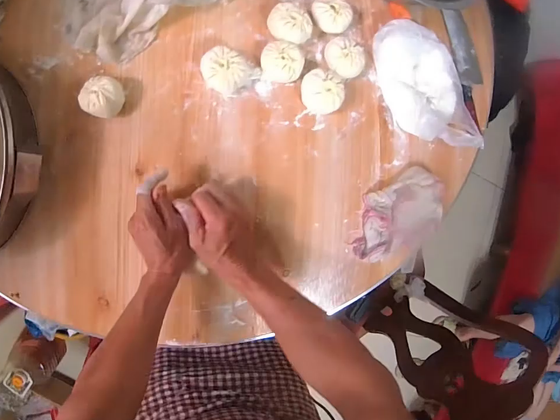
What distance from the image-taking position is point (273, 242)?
566 mm

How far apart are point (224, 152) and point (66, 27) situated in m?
0.328

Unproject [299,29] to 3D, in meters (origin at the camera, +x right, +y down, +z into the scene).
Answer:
(0.041, -0.270, 0.501)

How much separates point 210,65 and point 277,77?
102 mm

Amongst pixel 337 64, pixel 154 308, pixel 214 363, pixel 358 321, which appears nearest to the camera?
pixel 154 308

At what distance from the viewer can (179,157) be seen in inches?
20.24

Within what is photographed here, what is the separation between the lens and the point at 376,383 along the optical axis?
35.4cm

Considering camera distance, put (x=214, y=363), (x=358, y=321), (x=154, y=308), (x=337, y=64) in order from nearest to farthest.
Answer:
(x=154, y=308)
(x=337, y=64)
(x=214, y=363)
(x=358, y=321)

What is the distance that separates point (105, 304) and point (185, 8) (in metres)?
0.492

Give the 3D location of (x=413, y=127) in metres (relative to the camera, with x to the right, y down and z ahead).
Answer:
(0.233, -0.133, 0.573)

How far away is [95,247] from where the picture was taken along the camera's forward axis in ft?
1.631

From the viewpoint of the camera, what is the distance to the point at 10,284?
0.462 meters

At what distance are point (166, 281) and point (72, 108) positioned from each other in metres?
0.301

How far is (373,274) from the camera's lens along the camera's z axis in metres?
0.616

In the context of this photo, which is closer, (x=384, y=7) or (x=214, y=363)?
(x=384, y=7)

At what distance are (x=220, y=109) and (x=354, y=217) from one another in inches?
10.87

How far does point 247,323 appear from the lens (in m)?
0.577

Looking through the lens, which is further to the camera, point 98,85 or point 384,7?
point 384,7

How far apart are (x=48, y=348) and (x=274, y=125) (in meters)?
1.046

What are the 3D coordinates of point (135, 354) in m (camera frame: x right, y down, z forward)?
(-0.161, 0.174, 0.376)

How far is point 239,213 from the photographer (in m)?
0.465

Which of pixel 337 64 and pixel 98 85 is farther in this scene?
pixel 337 64

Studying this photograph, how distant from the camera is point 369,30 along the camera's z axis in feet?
1.858
